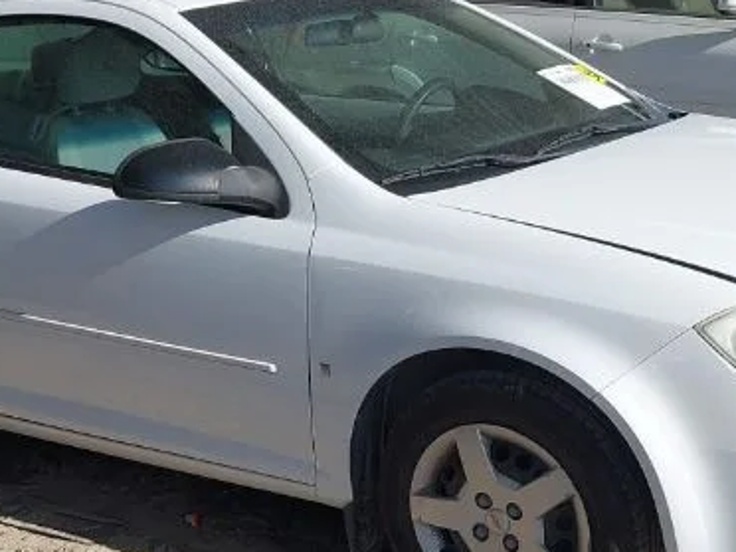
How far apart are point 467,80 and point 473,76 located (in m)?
0.04

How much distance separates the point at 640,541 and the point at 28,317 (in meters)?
1.89

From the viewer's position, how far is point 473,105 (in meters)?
4.20

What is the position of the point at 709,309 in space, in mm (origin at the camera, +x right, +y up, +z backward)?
(720, -71, -3124)

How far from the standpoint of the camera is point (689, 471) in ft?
10.2

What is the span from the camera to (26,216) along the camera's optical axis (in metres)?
4.18

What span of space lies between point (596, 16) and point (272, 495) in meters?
3.50

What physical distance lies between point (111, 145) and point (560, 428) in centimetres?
165

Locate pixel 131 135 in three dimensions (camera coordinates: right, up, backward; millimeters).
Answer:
(-658, 390, -4171)

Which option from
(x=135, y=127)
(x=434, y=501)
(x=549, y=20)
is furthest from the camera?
(x=549, y=20)

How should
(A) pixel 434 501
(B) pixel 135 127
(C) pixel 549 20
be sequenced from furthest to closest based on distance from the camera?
1. (C) pixel 549 20
2. (B) pixel 135 127
3. (A) pixel 434 501

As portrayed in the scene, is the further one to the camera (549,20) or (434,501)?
(549,20)

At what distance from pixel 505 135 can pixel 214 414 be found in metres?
1.09

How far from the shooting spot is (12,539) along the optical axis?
4.37m

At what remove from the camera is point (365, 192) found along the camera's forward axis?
3634mm

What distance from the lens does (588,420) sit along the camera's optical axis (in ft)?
10.6

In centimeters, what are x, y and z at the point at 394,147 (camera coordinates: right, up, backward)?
(7, 33, -385)

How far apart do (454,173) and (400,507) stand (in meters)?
0.86

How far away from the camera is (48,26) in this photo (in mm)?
4403

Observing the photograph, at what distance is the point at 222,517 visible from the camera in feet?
14.5

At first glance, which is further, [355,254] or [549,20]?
[549,20]

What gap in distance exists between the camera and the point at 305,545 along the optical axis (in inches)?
165

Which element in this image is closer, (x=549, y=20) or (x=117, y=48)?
(x=117, y=48)
